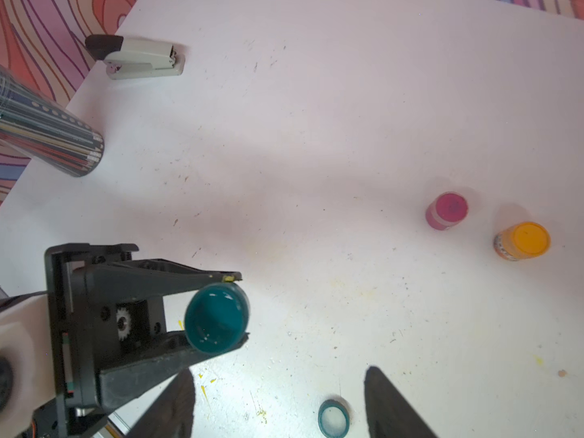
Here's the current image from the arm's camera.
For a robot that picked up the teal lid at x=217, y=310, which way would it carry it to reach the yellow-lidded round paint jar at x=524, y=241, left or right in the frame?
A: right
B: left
A
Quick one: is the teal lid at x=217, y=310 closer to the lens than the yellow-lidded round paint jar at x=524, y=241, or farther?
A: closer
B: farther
A
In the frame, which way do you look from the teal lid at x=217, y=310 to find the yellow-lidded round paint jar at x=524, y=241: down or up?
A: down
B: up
B
